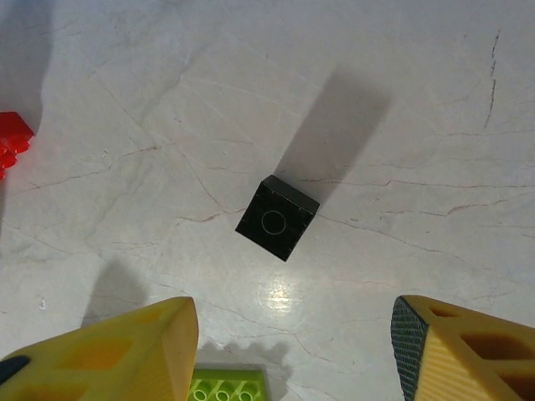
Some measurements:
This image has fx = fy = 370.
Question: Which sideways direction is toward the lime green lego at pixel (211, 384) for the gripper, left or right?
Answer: left

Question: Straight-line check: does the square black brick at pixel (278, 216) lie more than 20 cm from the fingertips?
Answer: No.

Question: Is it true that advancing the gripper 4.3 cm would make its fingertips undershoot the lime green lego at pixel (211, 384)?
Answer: Yes.

